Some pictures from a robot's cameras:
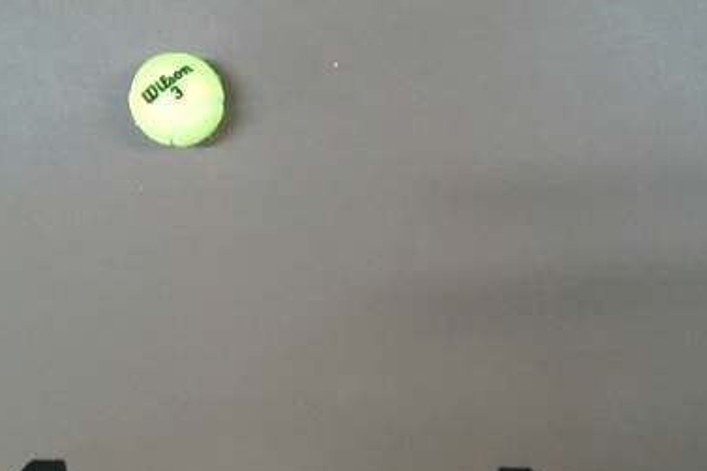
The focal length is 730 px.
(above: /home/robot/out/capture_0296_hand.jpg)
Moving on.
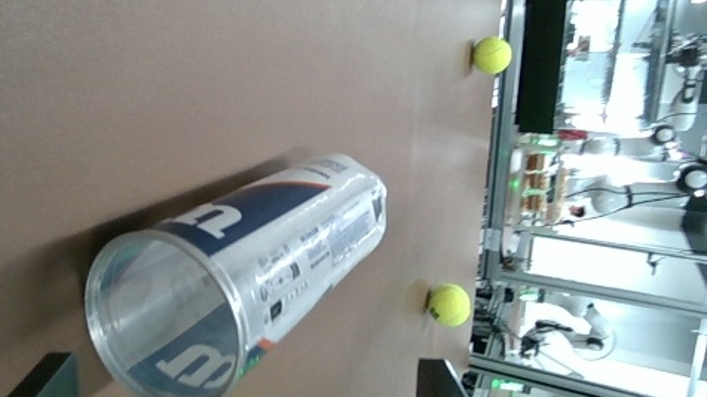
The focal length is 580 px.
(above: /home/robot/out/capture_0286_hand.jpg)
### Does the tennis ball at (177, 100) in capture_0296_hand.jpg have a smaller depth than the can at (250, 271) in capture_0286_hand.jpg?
nope

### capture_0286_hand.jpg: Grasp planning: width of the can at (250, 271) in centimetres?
7.0 cm

